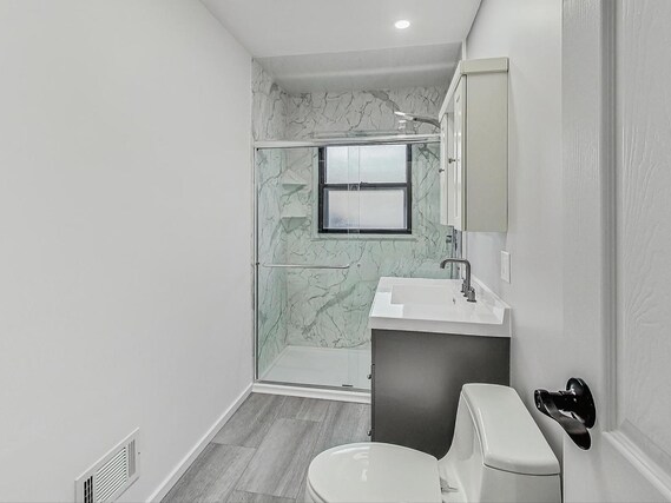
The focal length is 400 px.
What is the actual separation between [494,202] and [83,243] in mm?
1549

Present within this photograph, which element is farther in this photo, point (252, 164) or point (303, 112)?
point (303, 112)

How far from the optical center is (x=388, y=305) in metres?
1.92

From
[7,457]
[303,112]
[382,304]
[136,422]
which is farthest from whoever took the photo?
[303,112]

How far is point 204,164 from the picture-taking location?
216cm

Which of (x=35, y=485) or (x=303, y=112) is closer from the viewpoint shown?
(x=35, y=485)

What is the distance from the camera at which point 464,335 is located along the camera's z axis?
5.24 ft

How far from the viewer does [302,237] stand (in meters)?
3.14

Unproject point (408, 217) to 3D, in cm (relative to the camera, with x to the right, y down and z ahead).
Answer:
(53, -25, 294)

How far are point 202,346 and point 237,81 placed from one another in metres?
1.69

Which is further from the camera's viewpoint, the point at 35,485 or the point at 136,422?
the point at 136,422

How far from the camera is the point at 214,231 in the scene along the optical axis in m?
2.29

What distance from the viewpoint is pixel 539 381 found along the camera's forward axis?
50.0 inches

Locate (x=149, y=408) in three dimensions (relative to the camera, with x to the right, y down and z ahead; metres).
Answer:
(-0.80, 0.68, 1.71)

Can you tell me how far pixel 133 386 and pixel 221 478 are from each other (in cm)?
70

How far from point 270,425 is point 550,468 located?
5.94ft

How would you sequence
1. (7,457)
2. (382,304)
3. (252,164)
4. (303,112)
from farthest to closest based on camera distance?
(303,112), (252,164), (382,304), (7,457)

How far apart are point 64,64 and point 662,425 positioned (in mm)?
1630

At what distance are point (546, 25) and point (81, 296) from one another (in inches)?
67.3

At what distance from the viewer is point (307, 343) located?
3252mm

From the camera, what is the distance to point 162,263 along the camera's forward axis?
5.88ft

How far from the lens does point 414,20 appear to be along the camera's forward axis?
7.73 feet

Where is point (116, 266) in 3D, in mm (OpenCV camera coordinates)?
(-830, 58, 1496)
